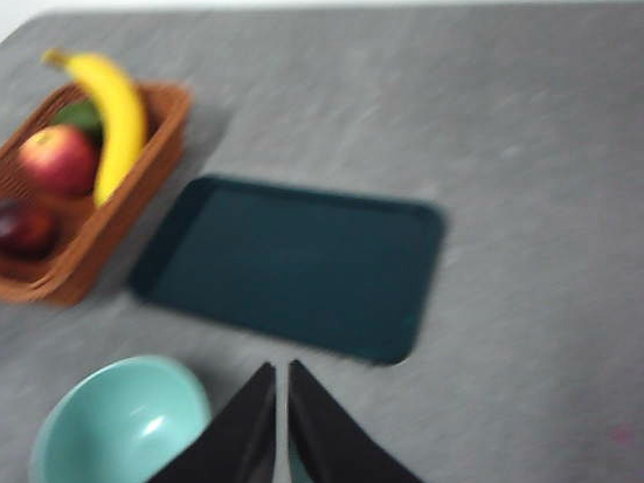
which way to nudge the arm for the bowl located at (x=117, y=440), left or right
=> Left
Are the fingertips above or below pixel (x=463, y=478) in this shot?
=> Above
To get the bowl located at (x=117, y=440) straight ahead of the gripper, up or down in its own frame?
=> Down
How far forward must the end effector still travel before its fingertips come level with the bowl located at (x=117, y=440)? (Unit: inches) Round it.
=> 9 in
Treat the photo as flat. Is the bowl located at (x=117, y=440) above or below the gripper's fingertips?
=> Below
